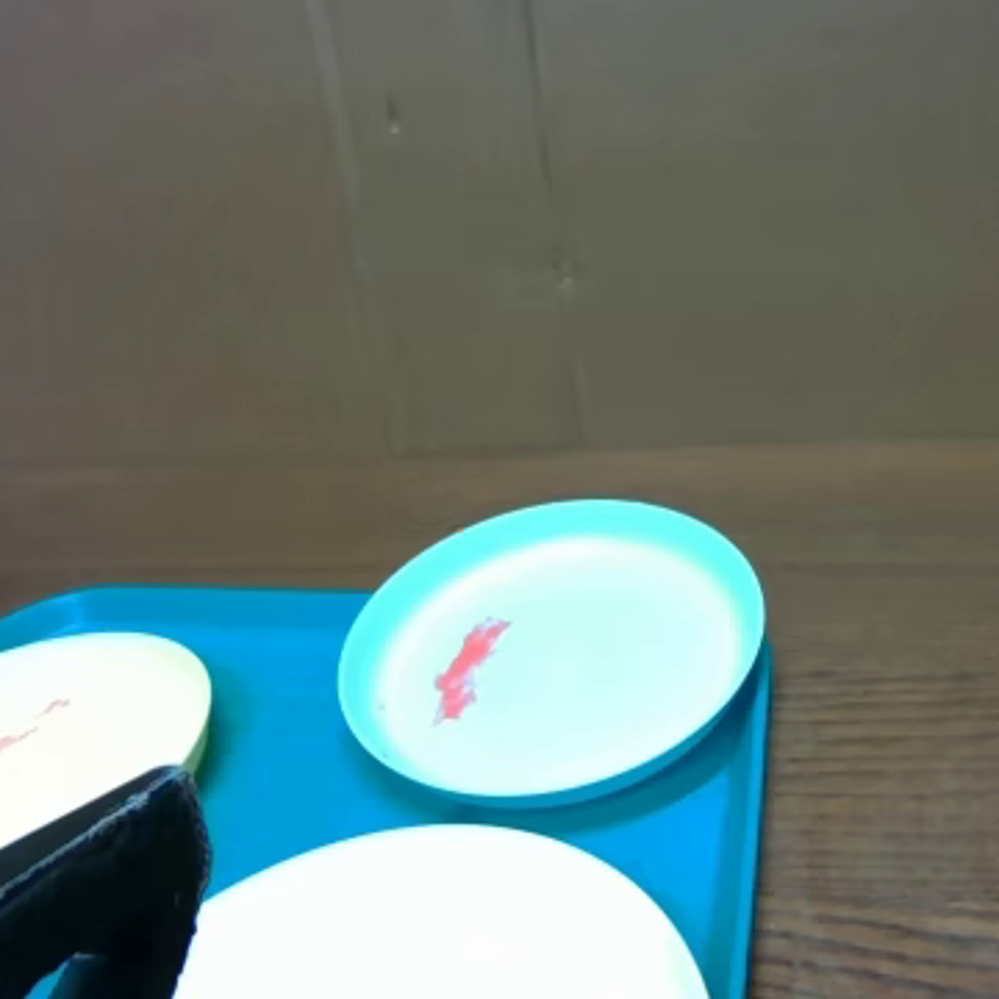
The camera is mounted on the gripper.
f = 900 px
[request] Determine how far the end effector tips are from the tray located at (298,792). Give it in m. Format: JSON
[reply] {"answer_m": 0.306}
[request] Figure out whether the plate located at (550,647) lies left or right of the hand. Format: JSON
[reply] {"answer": "left"}
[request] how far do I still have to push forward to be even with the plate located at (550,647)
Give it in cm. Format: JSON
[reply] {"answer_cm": 27.1}
